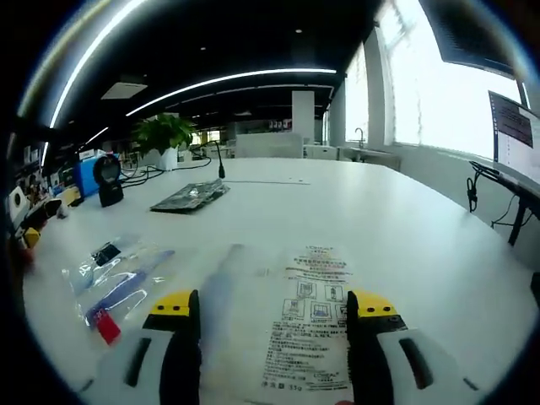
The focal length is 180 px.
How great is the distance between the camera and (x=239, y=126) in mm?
4934

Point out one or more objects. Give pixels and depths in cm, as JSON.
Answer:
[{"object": "table", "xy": [405, 229], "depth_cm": 21.5}]

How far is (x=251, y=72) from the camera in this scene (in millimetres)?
3097

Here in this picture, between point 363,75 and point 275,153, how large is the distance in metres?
2.46

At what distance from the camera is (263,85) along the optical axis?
12.964 ft

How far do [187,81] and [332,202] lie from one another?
15.295 feet

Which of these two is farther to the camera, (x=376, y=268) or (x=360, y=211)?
(x=360, y=211)

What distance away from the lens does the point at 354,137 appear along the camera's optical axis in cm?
290.7

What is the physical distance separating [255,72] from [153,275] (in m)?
4.31

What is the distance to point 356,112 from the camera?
2.75 m

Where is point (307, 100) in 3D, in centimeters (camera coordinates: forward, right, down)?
(450.0, 79.0, -313.1)

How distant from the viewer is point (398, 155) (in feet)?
4.49

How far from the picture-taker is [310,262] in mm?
158

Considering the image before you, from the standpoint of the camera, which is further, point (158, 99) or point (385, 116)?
point (158, 99)

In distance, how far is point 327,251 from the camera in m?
0.18

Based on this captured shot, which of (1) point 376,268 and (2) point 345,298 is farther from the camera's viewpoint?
(1) point 376,268

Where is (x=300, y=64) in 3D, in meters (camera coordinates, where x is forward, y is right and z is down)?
(2.913, 0.438, -3.093)

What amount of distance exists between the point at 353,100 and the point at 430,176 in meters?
2.67
